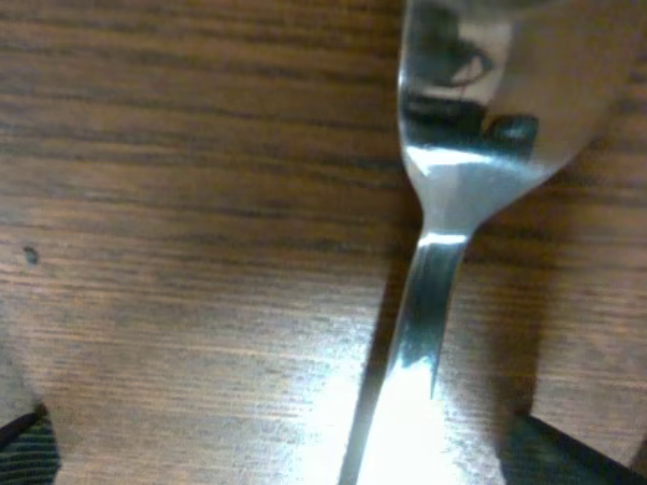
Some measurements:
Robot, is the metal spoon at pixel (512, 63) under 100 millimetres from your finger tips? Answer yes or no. Yes
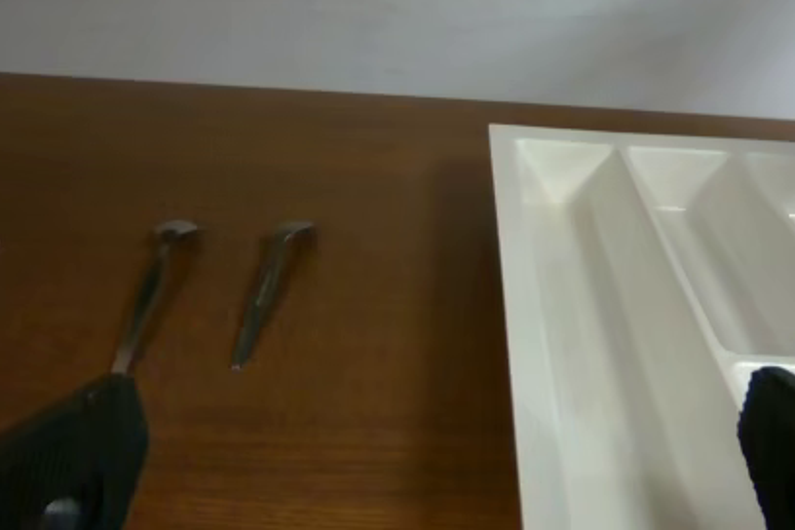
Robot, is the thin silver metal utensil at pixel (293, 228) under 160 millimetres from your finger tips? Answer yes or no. No
